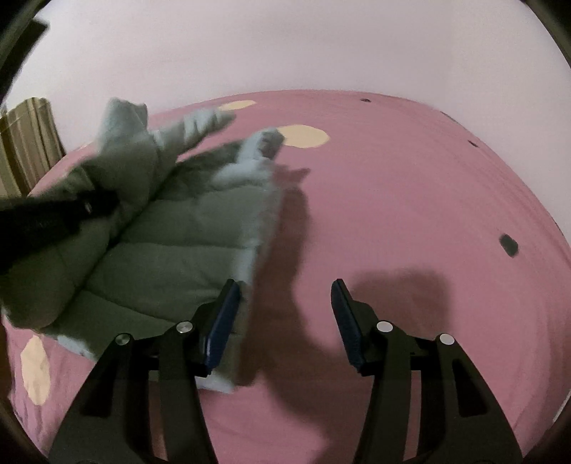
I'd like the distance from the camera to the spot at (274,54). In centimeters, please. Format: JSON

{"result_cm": 58}

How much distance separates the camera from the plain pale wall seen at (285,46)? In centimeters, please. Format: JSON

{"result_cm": 56}

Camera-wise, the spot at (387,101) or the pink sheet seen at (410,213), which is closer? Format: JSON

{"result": "pink sheet seen at (410,213)"}

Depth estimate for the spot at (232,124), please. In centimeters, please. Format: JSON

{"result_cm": 46}

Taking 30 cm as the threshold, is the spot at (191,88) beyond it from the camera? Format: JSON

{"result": true}

